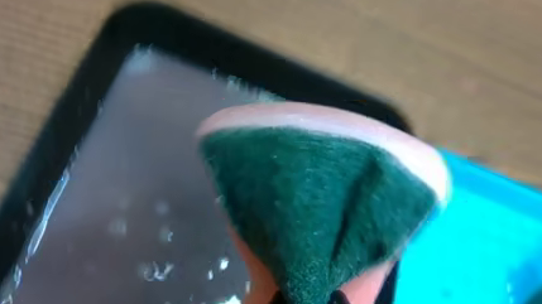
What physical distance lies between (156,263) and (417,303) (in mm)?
162

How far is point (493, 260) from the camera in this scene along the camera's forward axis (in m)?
0.281

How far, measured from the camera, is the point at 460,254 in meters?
0.275

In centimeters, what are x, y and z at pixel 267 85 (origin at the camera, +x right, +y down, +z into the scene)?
(-0.2, -4.3, 27.0)

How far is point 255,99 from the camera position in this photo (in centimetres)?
27.2

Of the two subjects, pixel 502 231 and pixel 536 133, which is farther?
pixel 536 133

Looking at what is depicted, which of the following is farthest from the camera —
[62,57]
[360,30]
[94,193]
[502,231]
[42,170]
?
[360,30]

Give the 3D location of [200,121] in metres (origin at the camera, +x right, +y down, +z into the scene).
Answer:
(-0.042, -0.018, 0.254)

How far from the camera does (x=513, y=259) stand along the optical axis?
11.28 inches

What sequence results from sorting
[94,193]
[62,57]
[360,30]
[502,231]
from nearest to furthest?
1. [94,193]
2. [62,57]
3. [502,231]
4. [360,30]

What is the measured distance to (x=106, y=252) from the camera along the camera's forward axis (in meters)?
0.213

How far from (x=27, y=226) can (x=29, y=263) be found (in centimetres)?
1.8

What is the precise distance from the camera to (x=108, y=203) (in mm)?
222

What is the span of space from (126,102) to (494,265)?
0.270 m

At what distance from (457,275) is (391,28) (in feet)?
0.666

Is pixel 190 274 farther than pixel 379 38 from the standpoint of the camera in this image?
No

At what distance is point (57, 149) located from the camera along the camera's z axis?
20.8 centimetres

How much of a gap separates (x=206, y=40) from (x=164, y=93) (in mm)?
40

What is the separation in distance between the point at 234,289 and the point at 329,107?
0.123m

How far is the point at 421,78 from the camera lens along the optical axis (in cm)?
32.9

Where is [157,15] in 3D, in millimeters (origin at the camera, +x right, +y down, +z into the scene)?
(-63, -76, 239)

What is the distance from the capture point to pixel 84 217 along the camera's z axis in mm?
216

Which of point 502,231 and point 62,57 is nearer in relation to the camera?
point 62,57
